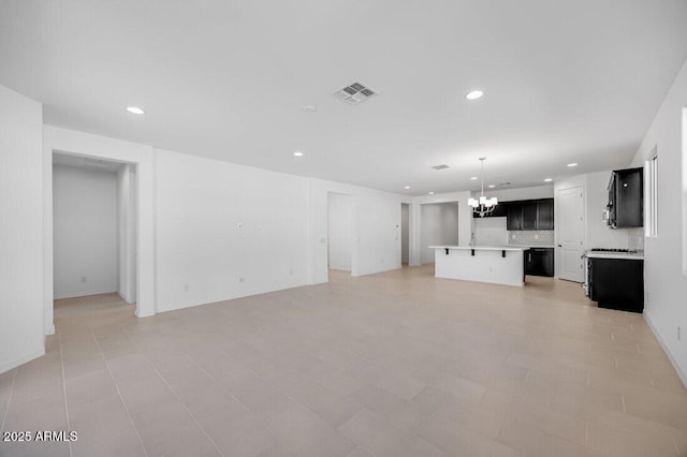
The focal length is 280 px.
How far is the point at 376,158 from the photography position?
17.9ft

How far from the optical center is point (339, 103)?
10.1 ft

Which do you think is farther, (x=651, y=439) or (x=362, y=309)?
(x=362, y=309)

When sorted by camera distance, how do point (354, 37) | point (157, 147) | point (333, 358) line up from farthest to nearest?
1. point (157, 147)
2. point (333, 358)
3. point (354, 37)

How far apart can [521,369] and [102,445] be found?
3.39 metres

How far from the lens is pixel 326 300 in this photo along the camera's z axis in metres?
5.58

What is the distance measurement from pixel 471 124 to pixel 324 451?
3870mm

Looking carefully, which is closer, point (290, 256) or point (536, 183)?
point (290, 256)

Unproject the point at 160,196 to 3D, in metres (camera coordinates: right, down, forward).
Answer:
(-3.19, -0.55, 4.88)

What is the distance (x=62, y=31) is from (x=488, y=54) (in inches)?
125

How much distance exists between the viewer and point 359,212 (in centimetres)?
884

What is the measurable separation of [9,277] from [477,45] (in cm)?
485

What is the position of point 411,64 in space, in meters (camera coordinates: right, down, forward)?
(0.58, -1.39, 2.37)

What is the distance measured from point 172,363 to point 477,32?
4.02 m

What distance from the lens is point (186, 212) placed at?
518cm

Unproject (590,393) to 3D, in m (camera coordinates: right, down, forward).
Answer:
(2.04, 1.36, 2.31)

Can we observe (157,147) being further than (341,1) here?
Yes

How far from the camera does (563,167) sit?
6398mm

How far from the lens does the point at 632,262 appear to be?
14.9ft

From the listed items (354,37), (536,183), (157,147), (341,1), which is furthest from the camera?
(536,183)

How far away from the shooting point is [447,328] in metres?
3.89

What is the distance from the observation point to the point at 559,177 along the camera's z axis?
7.63m

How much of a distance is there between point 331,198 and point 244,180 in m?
4.89
